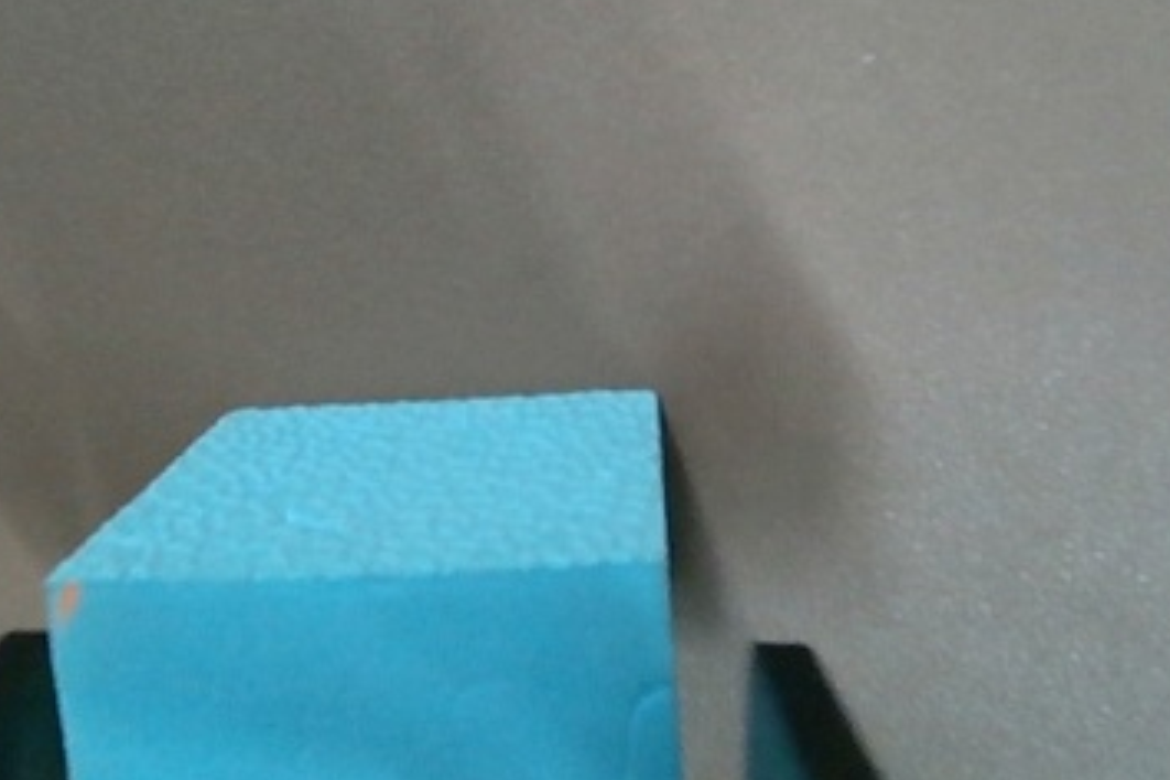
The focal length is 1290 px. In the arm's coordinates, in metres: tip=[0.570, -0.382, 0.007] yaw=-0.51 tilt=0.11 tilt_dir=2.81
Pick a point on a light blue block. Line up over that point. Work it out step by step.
Light blue block: pixel (371, 715)
Going straight down, the gripper lands at: (409, 716)
Offset right in the picture ≈ 0.005 m (measured parallel to the ground, though from here the point appears left of the landing spot)
Offset up in the picture ≈ 0.022 m
Picture right, in the arm's axes = (cos(yaw), sin(yaw)) = (cos(-0.51), sin(-0.51)) = (0.873, -0.488)
Picture up, in the arm's axes = (-sin(yaw), cos(yaw)) = (0.488, 0.873)
Move = offset right × picture right + offset up × picture up = 0.005 × (0.873, -0.488) + 0.022 × (0.488, 0.873) = (0.015, 0.017) m
Goal = tip + move = (0.570, -0.382) + (0.015, 0.017) = (0.585, -0.365) m
Distance to move = √(0.015² + 0.017²) = 0.023 m
Lined up before moving (within 0.02 m)? 0.023 ≥ 0.02, so no
